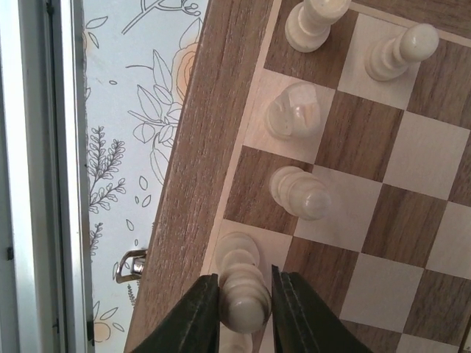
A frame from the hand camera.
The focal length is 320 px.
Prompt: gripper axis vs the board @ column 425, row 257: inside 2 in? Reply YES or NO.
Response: NO

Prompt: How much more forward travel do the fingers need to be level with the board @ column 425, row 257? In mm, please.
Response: 38 mm

